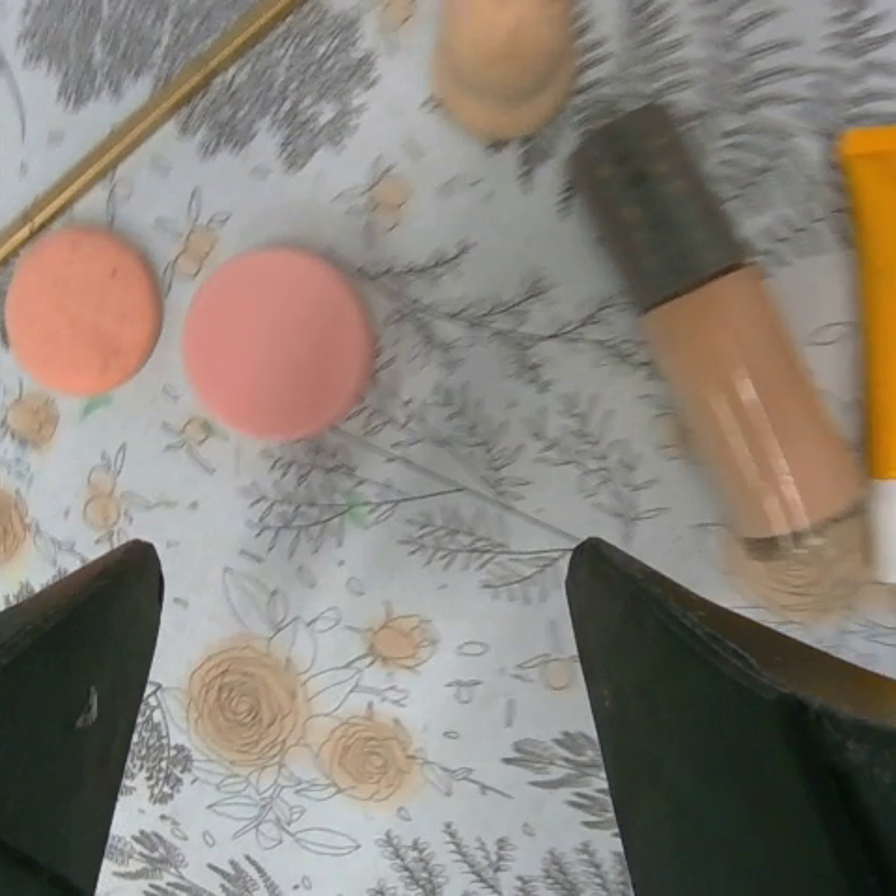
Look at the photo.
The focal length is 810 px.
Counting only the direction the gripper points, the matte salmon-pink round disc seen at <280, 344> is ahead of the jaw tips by 0.090 metres.
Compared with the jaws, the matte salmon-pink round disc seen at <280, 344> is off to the left.
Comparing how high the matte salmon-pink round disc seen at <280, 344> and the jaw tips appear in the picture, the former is higher.
